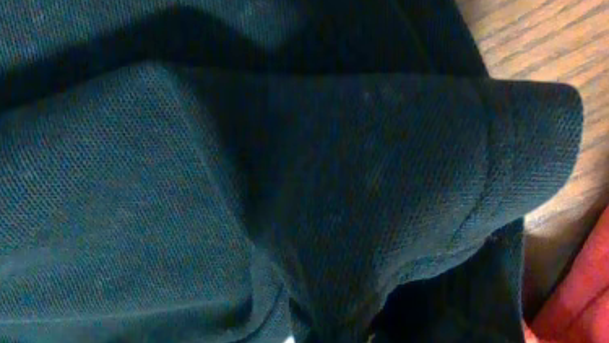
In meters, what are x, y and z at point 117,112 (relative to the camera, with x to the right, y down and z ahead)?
(-0.044, -0.014, 0.128)

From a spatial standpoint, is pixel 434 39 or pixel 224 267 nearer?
pixel 434 39

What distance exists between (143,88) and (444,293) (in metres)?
0.090

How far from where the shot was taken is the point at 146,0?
124 mm

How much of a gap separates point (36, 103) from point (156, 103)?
0.030 meters

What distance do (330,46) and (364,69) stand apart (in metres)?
0.010

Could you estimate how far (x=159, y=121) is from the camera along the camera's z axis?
0.129 meters

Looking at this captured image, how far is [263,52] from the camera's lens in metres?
0.130

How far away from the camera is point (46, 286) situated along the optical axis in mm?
148

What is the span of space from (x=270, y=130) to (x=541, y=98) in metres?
0.060

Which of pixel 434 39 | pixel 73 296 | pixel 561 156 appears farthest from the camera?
pixel 73 296

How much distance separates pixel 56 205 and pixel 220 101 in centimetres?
4.8

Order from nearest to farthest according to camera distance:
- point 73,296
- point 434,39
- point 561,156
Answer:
1. point 561,156
2. point 434,39
3. point 73,296

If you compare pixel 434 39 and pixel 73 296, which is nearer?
pixel 434 39

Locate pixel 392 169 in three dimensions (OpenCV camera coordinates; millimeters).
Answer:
(17, 0, 102)

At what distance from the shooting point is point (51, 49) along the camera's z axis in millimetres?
129

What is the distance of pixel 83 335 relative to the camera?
0.168m

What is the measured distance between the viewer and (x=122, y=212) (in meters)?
0.139

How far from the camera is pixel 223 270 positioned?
153 millimetres

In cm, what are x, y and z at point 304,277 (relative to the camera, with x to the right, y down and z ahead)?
(0.0, 2.0, 10.1)

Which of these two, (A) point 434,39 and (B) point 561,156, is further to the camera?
(A) point 434,39

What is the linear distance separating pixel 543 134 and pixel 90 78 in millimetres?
105

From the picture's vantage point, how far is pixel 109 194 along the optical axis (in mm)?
136
